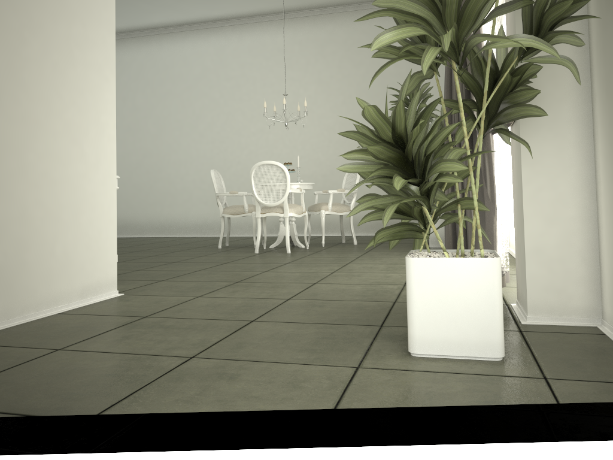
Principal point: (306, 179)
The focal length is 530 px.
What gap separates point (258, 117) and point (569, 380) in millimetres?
8344

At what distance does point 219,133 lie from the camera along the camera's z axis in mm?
9785

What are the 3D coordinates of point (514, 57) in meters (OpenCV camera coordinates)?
(0.79, -0.46, 2.00)

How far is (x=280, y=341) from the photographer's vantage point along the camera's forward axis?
2142mm

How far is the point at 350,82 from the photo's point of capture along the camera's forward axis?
30.1 ft

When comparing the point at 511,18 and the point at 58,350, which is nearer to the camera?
the point at 58,350

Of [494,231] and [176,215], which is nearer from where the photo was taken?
[494,231]

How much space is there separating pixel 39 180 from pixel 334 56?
23.3 ft

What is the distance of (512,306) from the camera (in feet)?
8.95

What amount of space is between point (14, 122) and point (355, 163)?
1814mm

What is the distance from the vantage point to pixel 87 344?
2177 mm

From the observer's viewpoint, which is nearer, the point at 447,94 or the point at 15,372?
the point at 15,372

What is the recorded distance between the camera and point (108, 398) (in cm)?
155

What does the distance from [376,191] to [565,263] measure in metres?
6.64

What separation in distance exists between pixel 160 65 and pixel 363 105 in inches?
355

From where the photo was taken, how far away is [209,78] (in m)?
9.89

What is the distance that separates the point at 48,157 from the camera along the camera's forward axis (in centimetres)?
285

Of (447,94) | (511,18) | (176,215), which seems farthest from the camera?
(176,215)

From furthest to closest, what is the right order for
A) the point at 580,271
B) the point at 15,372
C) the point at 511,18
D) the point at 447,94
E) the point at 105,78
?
the point at 105,78 > the point at 447,94 > the point at 511,18 > the point at 580,271 > the point at 15,372

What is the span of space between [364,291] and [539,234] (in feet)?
4.10

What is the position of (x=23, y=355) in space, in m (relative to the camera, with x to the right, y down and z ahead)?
(-1.09, 0.67, 2.03)

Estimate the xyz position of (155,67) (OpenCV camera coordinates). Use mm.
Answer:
(-2905, -2160, 10197)

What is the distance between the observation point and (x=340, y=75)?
30.3 ft
